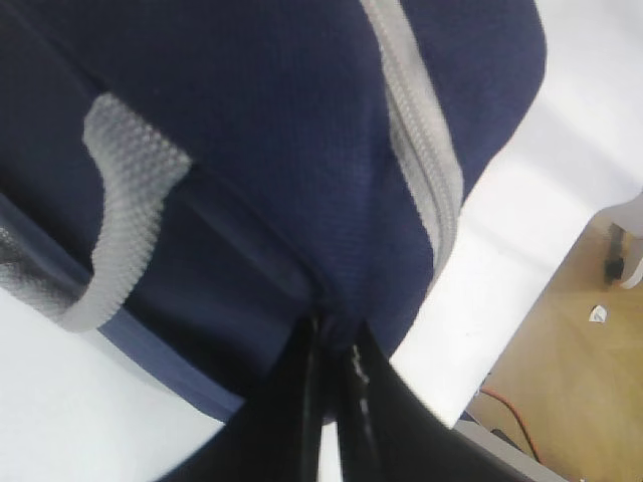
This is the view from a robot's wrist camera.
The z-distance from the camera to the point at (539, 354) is 119.8 centimeters.
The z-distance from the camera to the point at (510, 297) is 34.7 centimeters.
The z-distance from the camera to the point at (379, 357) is 9.6 centimeters.
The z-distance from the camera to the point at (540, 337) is 120.8 centimeters.
